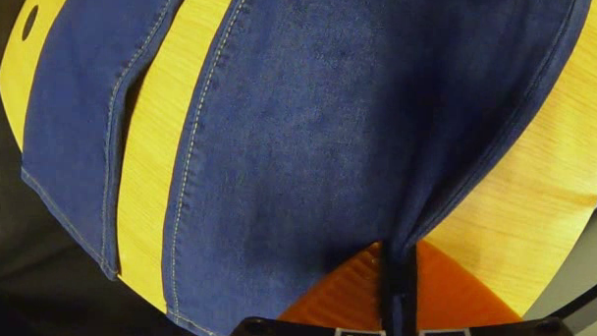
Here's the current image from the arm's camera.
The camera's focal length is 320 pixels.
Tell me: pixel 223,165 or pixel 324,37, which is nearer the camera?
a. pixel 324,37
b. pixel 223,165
a
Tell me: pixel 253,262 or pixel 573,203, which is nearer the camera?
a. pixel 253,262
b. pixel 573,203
b
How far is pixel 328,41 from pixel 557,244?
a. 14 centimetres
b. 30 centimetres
a
